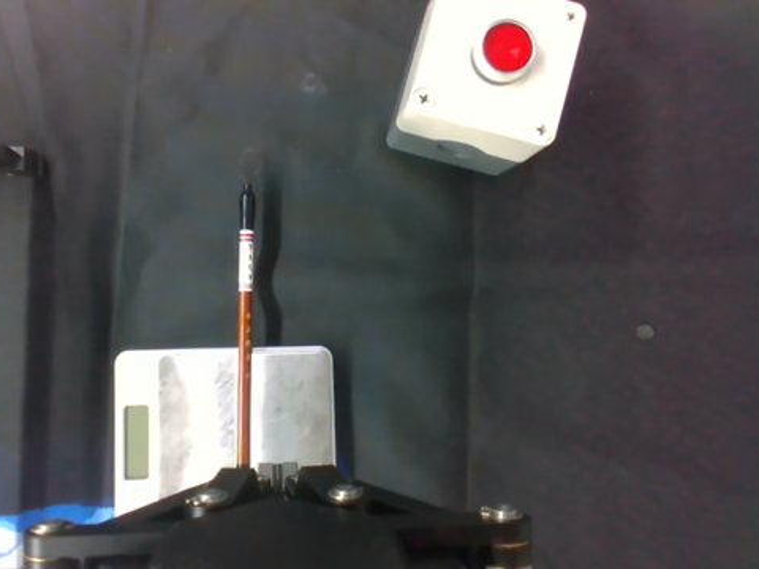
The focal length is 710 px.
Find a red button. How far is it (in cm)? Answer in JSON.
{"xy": [509, 40], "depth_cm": 34.3}
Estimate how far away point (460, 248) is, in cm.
43.3
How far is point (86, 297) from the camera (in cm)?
42.9
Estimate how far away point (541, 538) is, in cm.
42.5
